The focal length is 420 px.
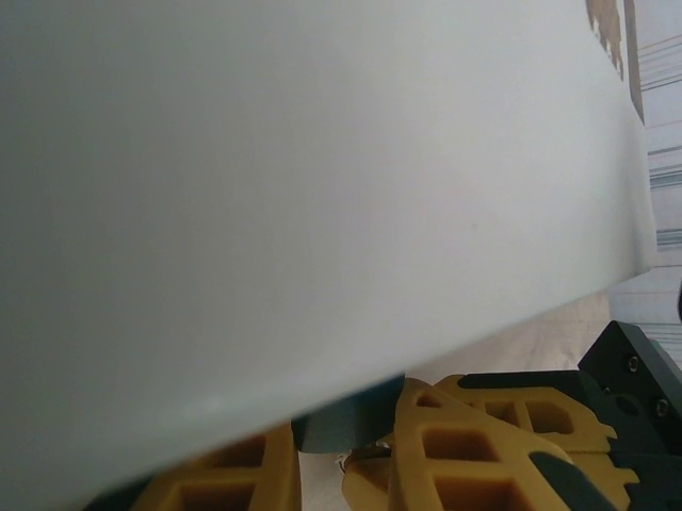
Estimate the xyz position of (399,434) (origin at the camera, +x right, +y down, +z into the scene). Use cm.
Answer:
(1.0, 2.8, 6.5)

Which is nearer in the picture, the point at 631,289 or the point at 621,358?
the point at 621,358

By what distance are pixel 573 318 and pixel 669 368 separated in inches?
11.49

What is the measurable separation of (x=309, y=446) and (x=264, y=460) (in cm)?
3.3

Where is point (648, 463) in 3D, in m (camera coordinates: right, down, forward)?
(0.061, 0.041, 0.082)

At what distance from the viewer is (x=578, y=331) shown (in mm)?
372

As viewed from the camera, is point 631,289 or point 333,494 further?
point 631,289

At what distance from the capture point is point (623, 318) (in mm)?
529

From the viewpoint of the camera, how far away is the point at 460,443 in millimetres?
68

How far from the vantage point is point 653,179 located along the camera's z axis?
487 millimetres

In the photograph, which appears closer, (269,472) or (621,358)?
(269,472)

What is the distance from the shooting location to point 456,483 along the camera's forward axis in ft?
0.19

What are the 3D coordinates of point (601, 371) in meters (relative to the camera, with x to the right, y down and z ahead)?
(0.073, 0.032, 0.114)

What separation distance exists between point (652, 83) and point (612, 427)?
1.779 ft

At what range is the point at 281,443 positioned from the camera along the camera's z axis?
6.5 centimetres

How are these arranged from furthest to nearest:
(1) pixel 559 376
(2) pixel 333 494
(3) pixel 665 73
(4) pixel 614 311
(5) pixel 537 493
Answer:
(4) pixel 614 311
(3) pixel 665 73
(2) pixel 333 494
(1) pixel 559 376
(5) pixel 537 493

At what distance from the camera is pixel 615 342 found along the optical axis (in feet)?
0.37

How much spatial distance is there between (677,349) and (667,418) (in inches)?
20.92

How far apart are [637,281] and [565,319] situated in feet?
0.81

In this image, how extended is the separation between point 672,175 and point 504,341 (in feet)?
1.29

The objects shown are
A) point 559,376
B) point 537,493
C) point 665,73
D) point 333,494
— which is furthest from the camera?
point 665,73

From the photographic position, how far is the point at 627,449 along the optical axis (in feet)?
0.28

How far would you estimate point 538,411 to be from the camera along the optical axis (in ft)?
0.31
